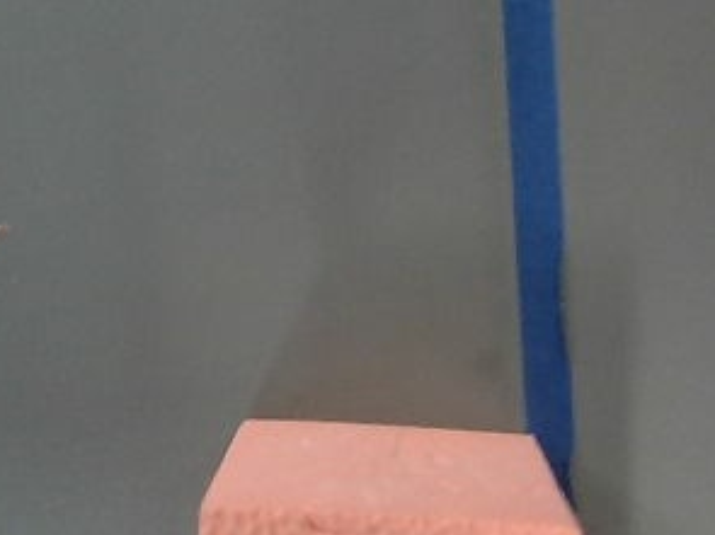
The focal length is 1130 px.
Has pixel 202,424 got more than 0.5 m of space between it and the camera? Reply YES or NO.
NO
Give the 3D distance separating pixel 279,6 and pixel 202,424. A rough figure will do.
0.09 m
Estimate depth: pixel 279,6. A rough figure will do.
0.22 m
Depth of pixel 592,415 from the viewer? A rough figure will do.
0.23 m
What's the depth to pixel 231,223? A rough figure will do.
0.22 m
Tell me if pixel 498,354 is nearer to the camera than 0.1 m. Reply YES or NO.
NO
